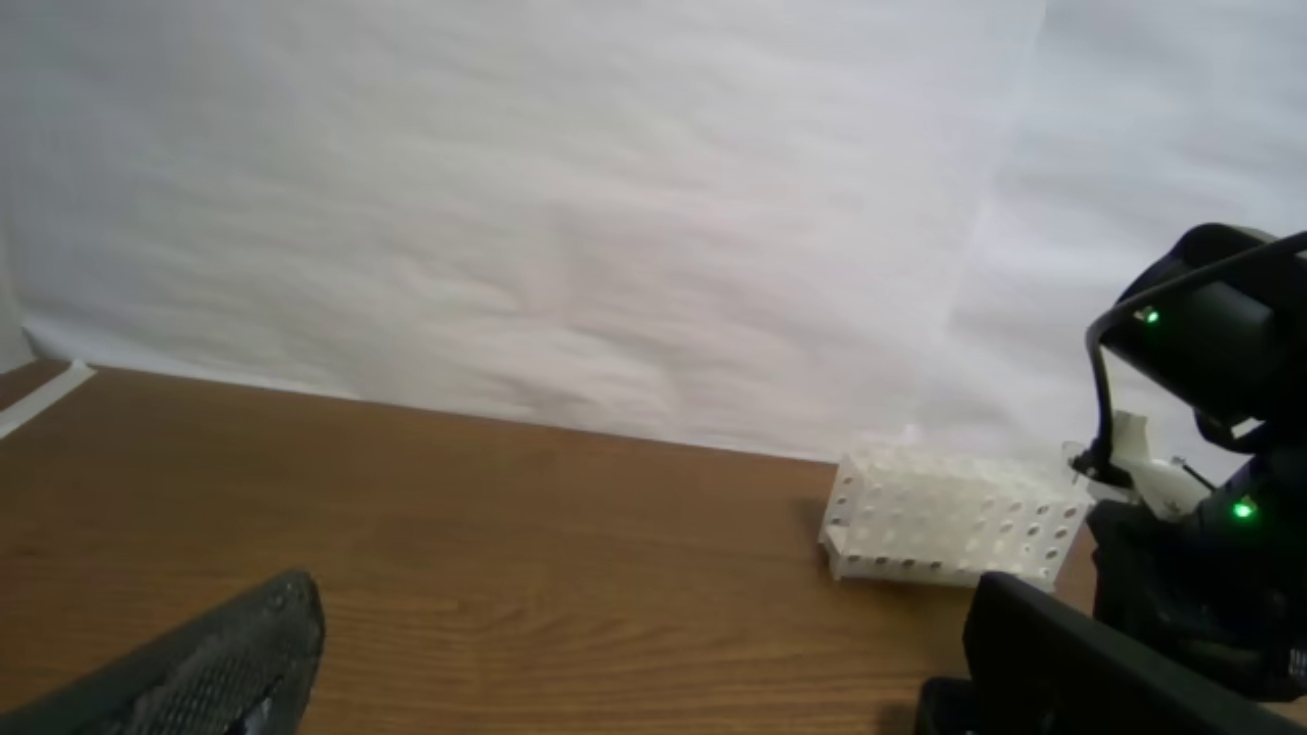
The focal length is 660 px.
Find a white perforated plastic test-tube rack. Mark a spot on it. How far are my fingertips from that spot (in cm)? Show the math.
Where the fingertips would meet: pixel (642, 612), depth ≈ 9.7 cm
White perforated plastic test-tube rack: pixel (942, 519), depth ≈ 49.7 cm
Forward = object depth − fingertip depth = 49.7 − 9.7 = 40.0 cm
Right of the fingertips ≈ 22.7 cm
Down from the fingertips ≈ 7.8 cm
Total distance = √(forward² + right² + down²) = √(40.0² + 22.7² + 7.8²) = 46.6 cm
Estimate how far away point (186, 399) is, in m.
0.616
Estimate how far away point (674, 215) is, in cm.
58.6
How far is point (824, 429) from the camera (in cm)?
67.2
